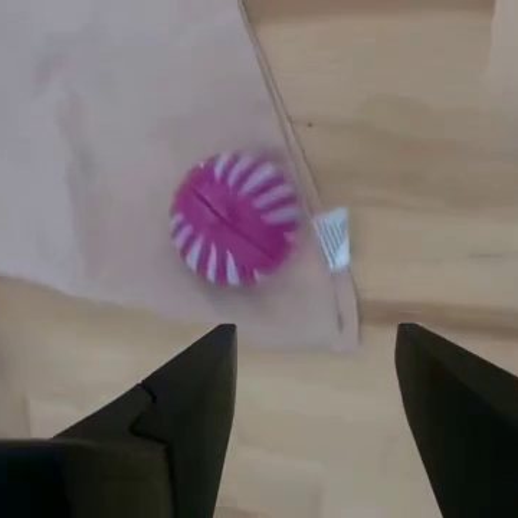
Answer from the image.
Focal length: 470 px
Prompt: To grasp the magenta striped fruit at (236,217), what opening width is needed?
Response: approx. 5.4 centimeters

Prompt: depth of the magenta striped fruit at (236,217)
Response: approx. 18.9 centimeters

